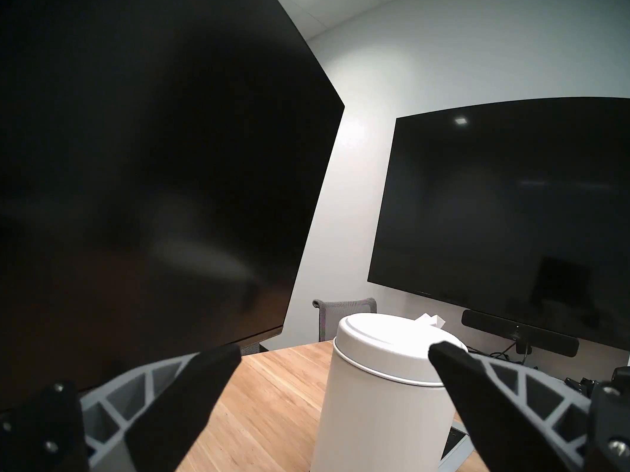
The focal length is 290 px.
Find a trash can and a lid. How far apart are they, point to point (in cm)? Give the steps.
Trash can: pixel (387, 412), depth ≈ 29.3 cm
Lid: pixel (390, 345), depth ≈ 30.0 cm
Offset across the image ≈ 7.0 cm
Depth offset = 30.0 − 29.3 = 0.7 cm
Total distance = √(offset across the image² + depth offset²) = √(7.0² + 0.7²) = 7.0 cm
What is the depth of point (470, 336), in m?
1.332
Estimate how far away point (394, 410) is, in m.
0.291
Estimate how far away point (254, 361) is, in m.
0.802
